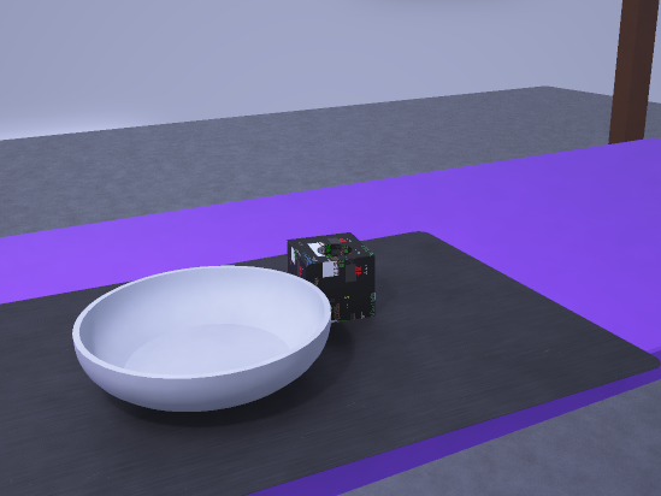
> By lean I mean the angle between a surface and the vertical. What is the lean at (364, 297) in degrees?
0
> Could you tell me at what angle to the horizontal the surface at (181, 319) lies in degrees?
34
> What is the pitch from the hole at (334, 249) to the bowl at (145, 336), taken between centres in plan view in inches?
5.3
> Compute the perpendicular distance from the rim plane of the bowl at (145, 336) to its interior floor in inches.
1.5
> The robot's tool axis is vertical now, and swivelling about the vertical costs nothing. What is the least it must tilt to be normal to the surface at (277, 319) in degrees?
37
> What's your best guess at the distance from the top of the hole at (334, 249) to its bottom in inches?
0.4
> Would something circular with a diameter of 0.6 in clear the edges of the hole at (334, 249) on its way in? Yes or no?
Yes
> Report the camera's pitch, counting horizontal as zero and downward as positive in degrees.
20
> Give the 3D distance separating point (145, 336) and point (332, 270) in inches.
6.1
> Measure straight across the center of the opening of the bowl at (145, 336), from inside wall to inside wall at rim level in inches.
6.7
